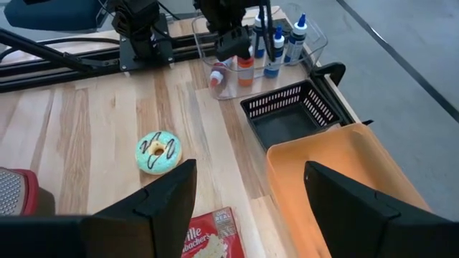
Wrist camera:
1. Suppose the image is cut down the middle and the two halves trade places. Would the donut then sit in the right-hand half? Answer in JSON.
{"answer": "yes"}
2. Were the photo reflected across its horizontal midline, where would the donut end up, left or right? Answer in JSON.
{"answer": "left"}
